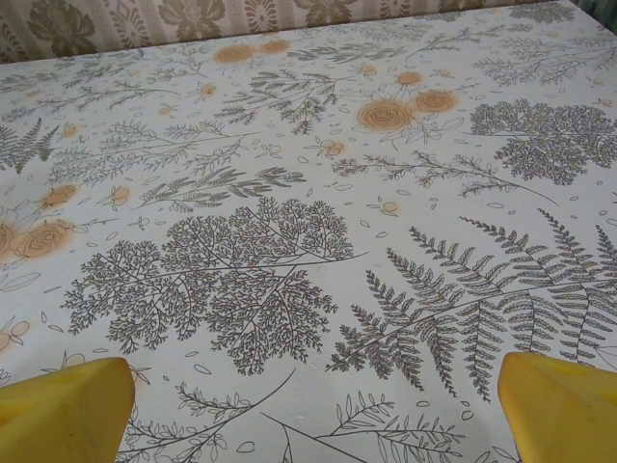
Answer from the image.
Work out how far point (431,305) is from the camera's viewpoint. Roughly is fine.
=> The depth is 177 mm.
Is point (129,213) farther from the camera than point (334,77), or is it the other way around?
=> My answer is point (334,77).
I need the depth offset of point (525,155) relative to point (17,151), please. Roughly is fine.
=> That's about -58 mm.
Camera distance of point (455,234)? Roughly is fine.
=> Depth: 202 mm.
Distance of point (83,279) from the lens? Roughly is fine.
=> I'd say 206 mm.
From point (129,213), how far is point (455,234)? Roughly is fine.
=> They're about 196 mm apart.
